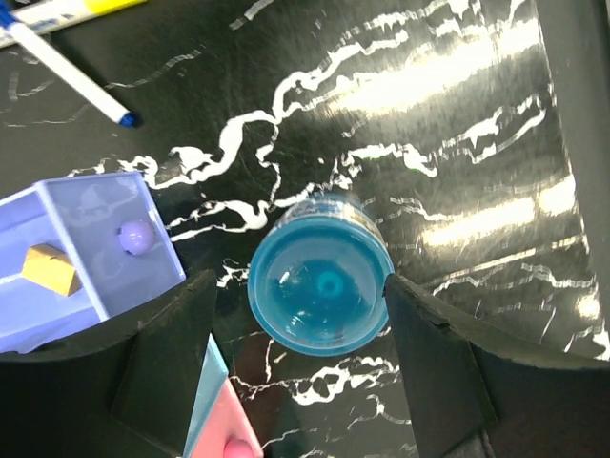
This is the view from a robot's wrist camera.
| est. distance the tan block at (50, 269) to the purple bin at (91, 219) (centimetres) | 8.6 |
| real distance the black marbled table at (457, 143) to the blue tape roll at (319, 286) (centimetres) | 11.6 |
| the blue tape roll camera distance (centimetres) | 16.0 |
